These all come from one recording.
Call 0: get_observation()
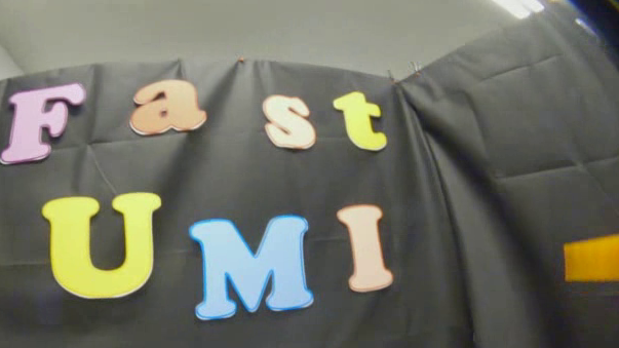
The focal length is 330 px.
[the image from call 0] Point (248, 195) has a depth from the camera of 1025 mm.
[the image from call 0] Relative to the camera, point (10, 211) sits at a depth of 654 mm.
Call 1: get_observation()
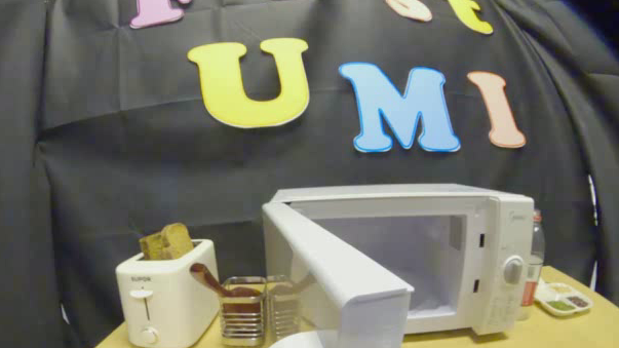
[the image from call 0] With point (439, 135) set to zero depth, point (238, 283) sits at -473 mm.
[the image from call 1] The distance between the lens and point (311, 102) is 957 mm.
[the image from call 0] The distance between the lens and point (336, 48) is 2443 mm.
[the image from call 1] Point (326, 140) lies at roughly 945 mm from the camera.
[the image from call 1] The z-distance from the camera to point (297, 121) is 938 mm.
